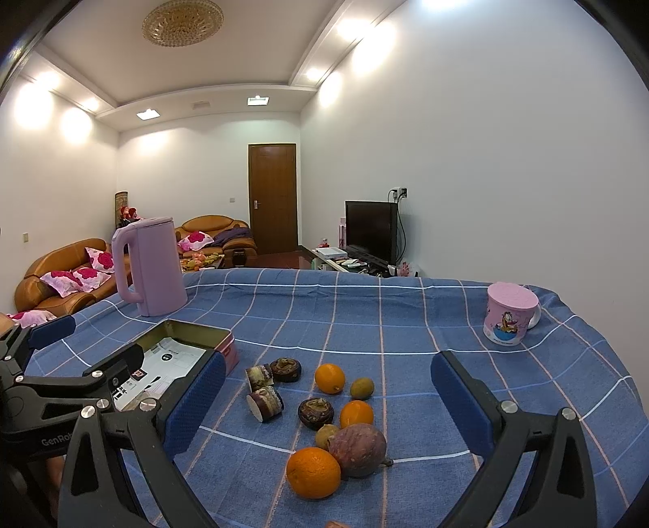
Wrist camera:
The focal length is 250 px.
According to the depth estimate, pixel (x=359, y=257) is 213.1 centimetres from the camera.
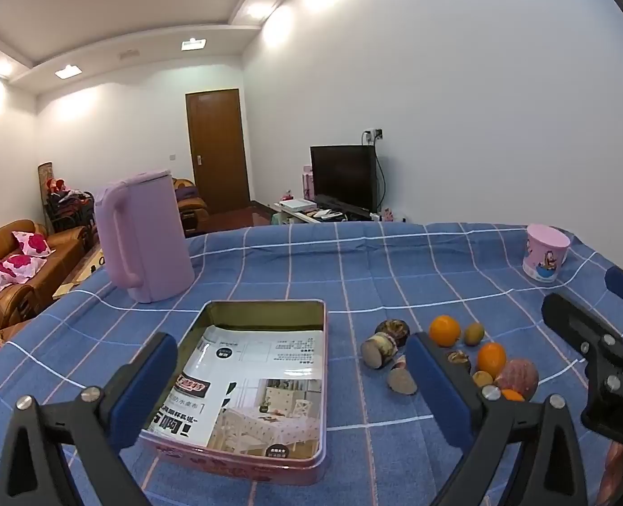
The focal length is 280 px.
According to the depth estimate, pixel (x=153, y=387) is 7.4 centimetres from the camera.
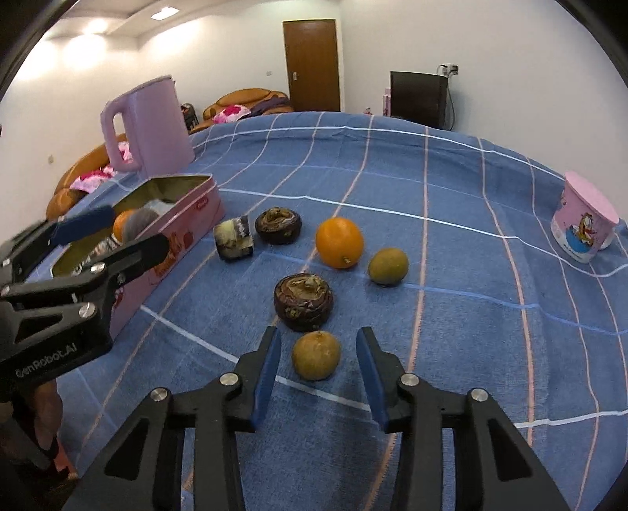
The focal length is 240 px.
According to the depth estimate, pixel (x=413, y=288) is 16.3 centimetres from the camera.
